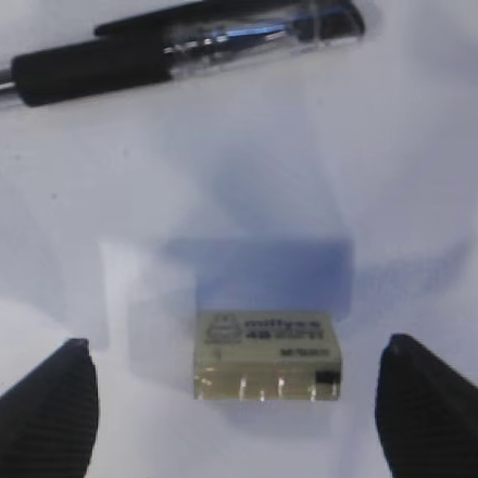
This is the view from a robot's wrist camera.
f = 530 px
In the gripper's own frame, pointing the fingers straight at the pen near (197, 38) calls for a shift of 0.3 inches left and 2.6 inches up.
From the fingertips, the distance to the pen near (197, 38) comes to 2.6 inches.
